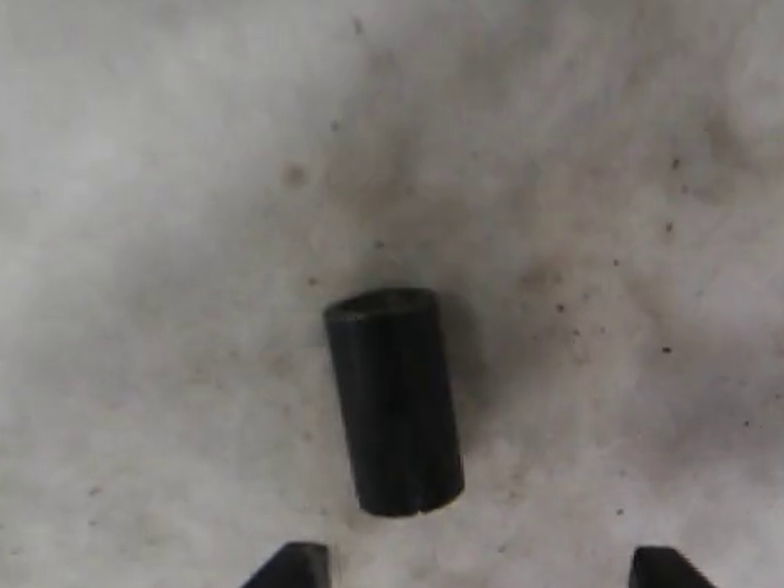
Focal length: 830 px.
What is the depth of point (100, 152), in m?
0.128
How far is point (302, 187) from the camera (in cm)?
13.2
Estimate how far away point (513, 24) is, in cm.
12.8
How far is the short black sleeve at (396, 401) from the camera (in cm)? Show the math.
Actual span: about 1.7 cm
Edge pixels: (341, 411), (450, 393)
Span in pixels = sqrt((450 - 341)^2 + (411 - 393)^2) = 110 px
Depth = focal length * actual span / span in pixels = 830 * 1.7 / 110 = 12.8 cm
